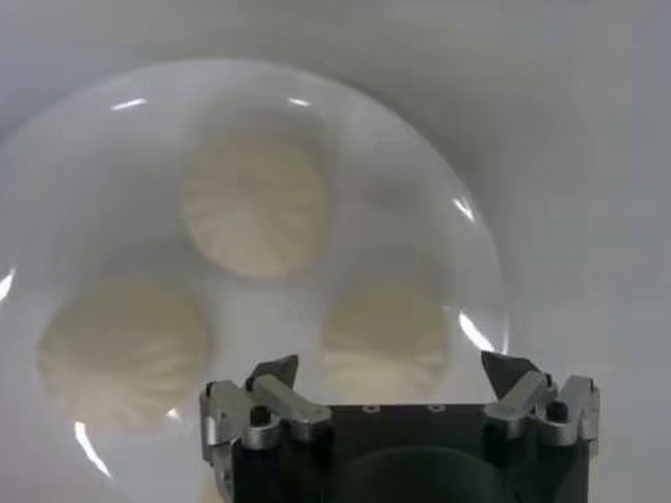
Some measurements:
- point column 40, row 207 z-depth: 25 centimetres
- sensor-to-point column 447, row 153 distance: 28 centimetres
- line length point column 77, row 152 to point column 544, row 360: 31 centimetres
